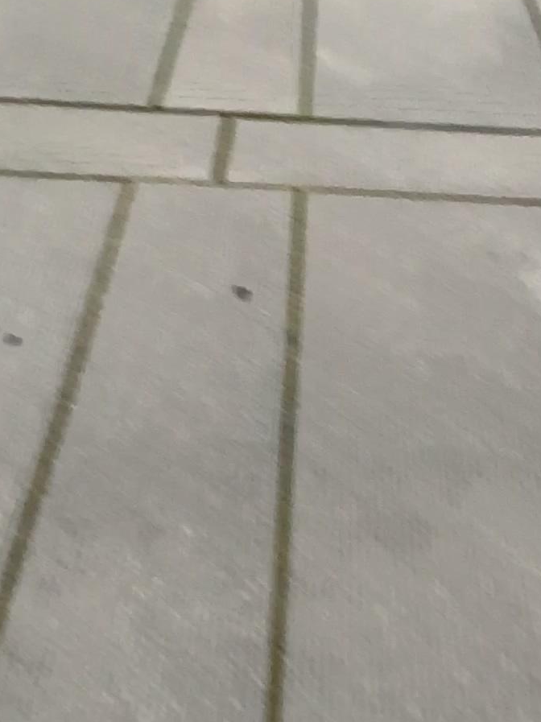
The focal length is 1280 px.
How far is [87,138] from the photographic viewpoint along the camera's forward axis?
10.5ft

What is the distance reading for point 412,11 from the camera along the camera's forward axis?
4126 millimetres

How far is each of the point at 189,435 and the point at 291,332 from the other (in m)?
0.37

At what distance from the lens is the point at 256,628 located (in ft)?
6.19

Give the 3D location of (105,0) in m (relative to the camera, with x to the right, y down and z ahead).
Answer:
(-0.53, -1.15, 4.06)

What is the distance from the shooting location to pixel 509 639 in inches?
74.1

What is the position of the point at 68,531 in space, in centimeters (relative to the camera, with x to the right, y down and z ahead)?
(-31, 26, 204)

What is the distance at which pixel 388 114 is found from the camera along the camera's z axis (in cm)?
340

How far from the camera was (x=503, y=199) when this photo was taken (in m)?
3.01

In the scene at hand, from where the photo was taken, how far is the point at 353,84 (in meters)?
3.56

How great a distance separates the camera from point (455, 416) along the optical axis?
2.32 meters

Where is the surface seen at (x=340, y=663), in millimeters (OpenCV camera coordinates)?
(100, 423, 1840)

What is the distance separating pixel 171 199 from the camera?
2.94 meters

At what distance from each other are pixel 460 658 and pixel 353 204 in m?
1.35
